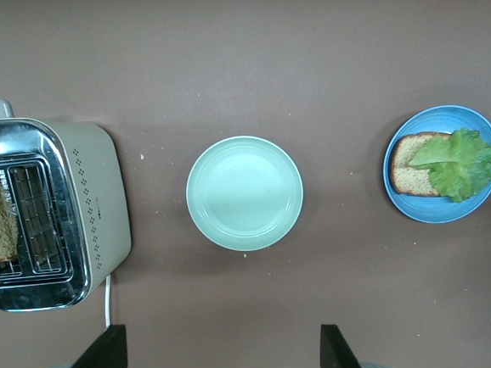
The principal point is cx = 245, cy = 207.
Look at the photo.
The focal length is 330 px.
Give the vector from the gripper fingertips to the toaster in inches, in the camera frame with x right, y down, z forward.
(-8.6, -4.3, 9.2)
